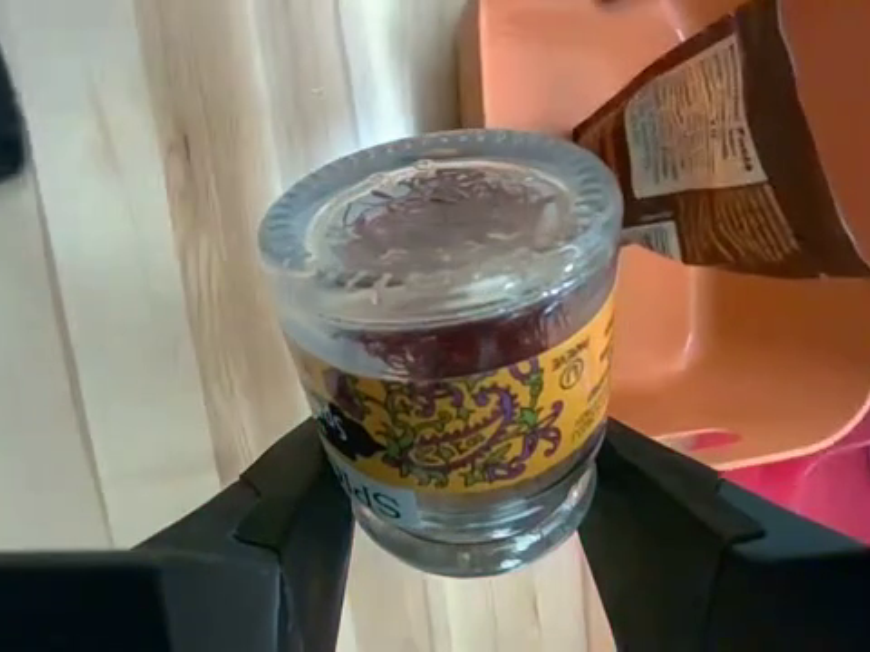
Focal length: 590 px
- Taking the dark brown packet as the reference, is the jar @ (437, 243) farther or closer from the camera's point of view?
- Closer.
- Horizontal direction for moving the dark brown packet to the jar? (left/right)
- Left.
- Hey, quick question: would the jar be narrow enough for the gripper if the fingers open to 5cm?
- Yes.
